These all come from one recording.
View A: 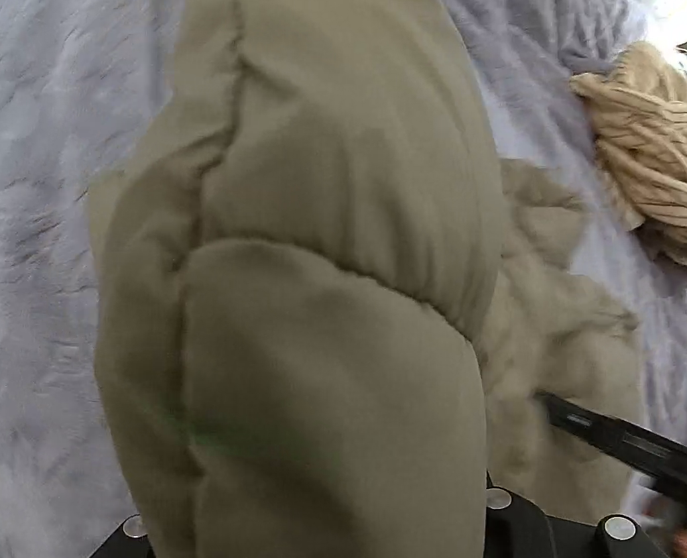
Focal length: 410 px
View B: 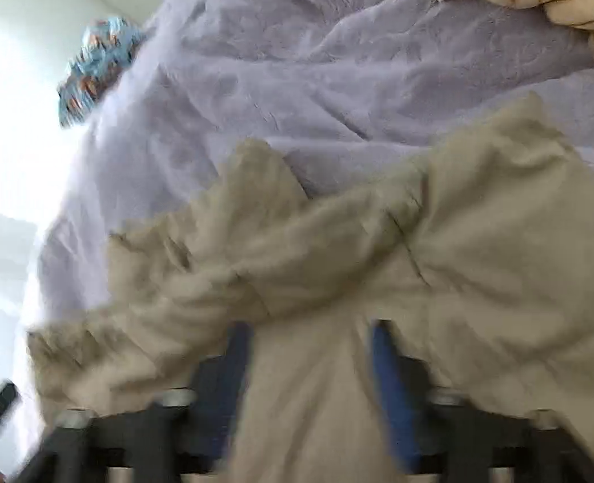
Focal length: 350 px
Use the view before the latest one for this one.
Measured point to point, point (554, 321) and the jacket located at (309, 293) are 294 mm apart.
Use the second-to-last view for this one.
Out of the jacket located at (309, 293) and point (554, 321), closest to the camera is the jacket located at (309, 293).
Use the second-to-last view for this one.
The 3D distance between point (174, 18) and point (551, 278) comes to 351 mm.
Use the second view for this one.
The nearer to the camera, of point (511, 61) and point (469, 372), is point (469, 372).
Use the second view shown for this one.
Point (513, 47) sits 212 mm from the camera.
